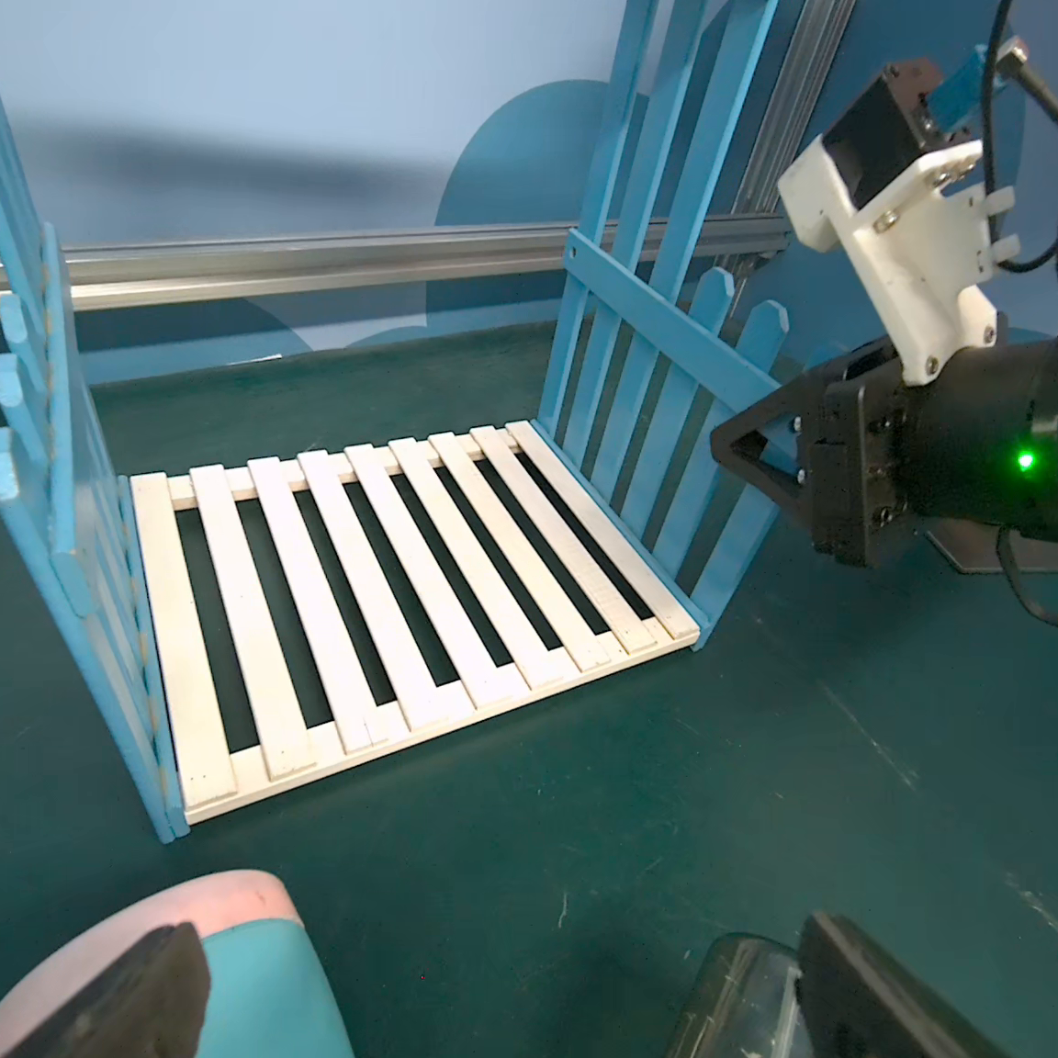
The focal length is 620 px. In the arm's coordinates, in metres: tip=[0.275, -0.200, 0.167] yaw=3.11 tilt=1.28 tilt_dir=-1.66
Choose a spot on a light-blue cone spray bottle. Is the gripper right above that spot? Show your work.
Light-blue cone spray bottle: pixel (253, 994)
Going straight down, the gripper lands: below the image
Error right in the image ≈ -0.051 m
Error up in the image ≈ 0.011 m
Image right, in the arm's axes = (cos(yaw), sin(yaw)) = (cos(3.11), sin(3.11)) = (-1.000, 0.032)
Image up, in the arm's axes = (-sin(yaw), cos(yaw)) = (-0.032, -1.000)
Move = error right × image right + error up × image up = -0.051 × (-1.000, 0.032) + 0.011 × (-0.032, -1.000) = (0.051, -0.013) m
Goal = tip + move = (0.275, -0.200) + (0.051, -0.013) = (0.326, -0.213) m
Distance to move = √(0.051² + (-0.013)²) = 0.053 m
Lined up (within 0.02 m)? 0.053 ≥ 0.02, so no
